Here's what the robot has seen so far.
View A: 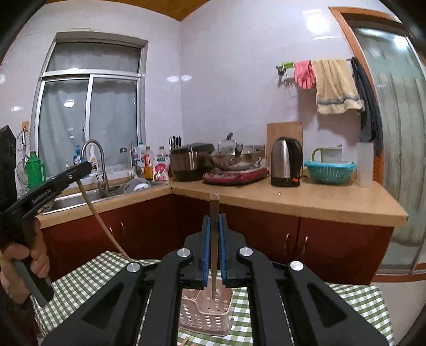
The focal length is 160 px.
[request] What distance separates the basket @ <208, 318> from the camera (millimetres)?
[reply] 220
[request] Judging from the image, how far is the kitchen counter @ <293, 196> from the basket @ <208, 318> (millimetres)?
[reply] 496
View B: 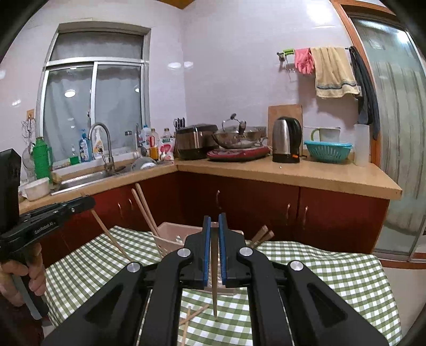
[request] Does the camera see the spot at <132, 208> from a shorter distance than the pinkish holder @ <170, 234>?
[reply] No
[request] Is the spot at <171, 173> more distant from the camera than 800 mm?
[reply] Yes
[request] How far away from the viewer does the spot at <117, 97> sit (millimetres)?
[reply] 1269
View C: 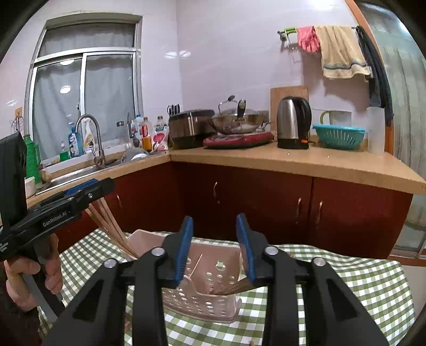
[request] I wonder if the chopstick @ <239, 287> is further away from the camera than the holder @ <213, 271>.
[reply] No
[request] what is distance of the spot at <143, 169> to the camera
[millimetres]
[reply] 781
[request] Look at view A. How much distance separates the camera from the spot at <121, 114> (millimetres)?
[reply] 1346
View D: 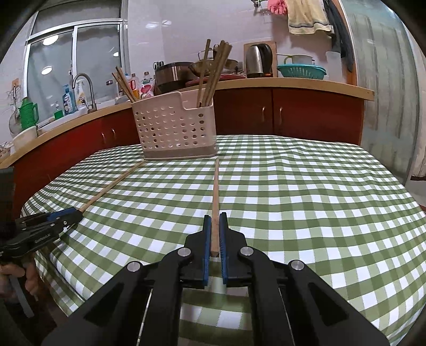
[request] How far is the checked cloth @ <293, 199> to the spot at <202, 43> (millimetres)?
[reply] 1550
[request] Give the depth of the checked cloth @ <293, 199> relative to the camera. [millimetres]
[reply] 189
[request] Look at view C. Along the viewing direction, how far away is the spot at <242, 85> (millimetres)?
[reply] 1050
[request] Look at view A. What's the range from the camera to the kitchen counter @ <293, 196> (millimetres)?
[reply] 561
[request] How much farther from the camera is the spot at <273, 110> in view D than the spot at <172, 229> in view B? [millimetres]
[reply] 216
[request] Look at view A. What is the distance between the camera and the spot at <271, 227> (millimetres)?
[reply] 571
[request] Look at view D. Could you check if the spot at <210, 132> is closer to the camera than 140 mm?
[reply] No
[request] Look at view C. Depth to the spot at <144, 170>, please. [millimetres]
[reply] 784
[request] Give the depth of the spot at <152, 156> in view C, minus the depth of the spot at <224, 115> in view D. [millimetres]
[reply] 136
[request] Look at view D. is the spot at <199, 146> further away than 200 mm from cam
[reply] Yes
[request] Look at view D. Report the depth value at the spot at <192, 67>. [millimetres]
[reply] 880
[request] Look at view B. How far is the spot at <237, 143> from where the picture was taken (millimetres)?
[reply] 915
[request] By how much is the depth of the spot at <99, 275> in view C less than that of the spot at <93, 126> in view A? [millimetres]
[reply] 1078
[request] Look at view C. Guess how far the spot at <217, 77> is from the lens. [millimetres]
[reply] 1162
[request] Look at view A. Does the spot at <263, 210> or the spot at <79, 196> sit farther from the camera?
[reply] spot at <79, 196>
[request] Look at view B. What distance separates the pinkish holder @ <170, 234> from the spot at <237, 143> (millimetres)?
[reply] 687
